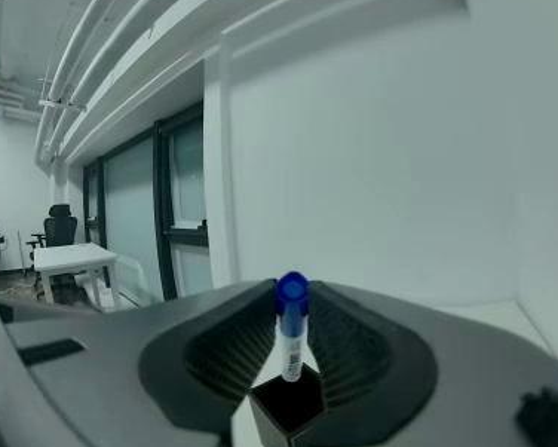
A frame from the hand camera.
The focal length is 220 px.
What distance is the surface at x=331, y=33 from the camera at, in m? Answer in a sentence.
From where the picture was taken, the surface at x=331, y=33 is about 0.56 metres away.
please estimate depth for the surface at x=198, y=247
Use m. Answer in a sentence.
Relative to the camera, the surface at x=198, y=247 sits at a depth of 1.48 metres.
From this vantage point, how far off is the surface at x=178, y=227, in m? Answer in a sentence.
The picture puts the surface at x=178, y=227 at a depth of 1.56 metres.
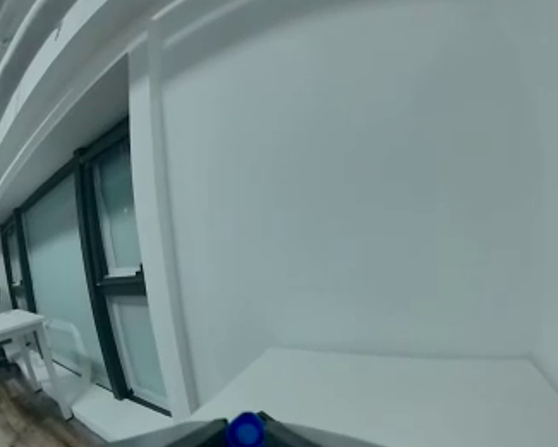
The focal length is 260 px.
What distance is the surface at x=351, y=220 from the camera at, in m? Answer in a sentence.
From where the picture was taken, the surface at x=351, y=220 is about 0.56 metres away.
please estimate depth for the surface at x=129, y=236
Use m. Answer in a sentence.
Relative to the camera, the surface at x=129, y=236 sits at a depth of 1.29 metres.
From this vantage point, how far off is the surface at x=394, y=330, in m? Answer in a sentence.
The picture puts the surface at x=394, y=330 at a depth of 0.51 metres.
